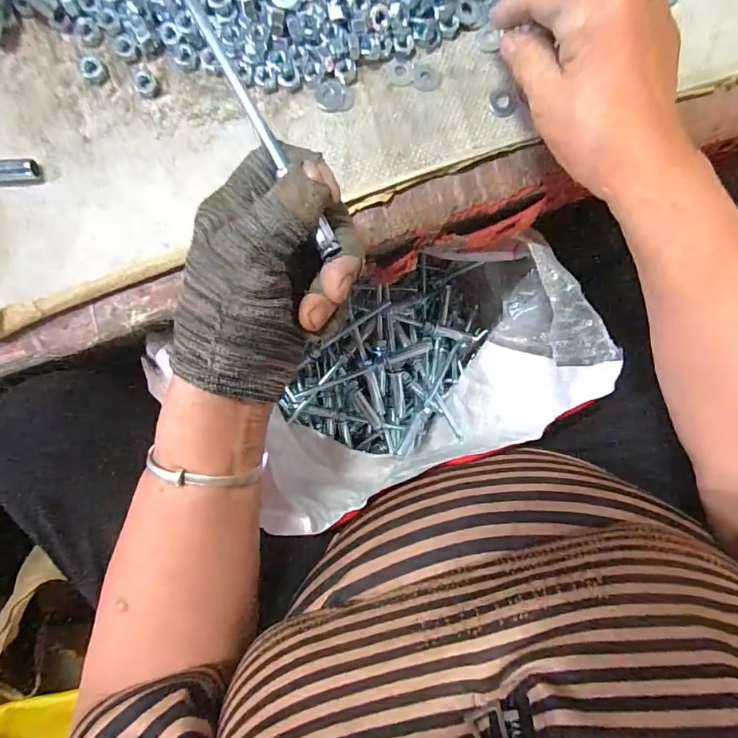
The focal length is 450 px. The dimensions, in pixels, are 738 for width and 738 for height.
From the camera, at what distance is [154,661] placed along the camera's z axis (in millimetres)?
239

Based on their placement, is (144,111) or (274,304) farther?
(144,111)

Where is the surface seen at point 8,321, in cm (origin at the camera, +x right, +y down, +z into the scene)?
(-22.3, -2.9, 28.4)

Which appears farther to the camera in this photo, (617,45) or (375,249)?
(375,249)

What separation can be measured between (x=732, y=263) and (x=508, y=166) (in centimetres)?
14.6

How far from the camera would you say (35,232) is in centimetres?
29.0

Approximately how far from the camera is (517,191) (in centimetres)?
31.3

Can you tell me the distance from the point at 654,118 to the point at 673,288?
0.295 feet

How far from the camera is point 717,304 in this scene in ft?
0.794

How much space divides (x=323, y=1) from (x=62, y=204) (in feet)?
0.675

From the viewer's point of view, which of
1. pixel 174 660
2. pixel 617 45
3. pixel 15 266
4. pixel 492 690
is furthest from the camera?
pixel 15 266

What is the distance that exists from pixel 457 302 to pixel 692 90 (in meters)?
0.270

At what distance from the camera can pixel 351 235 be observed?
24.1cm

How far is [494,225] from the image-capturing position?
0.328m

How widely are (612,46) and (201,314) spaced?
0.234 meters

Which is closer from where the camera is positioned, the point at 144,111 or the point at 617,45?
the point at 617,45

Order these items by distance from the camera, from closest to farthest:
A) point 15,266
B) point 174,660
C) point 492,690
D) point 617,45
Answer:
point 492,690 < point 617,45 < point 174,660 < point 15,266

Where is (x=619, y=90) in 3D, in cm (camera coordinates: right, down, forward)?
(12.5, -13.8, 22.8)

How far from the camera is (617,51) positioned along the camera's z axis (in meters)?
0.222

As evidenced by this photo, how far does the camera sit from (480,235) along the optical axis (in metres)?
0.329

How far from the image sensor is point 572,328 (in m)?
0.365

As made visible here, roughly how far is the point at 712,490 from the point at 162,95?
0.435m

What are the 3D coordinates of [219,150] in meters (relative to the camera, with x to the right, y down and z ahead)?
(-0.098, -0.143, 0.302)
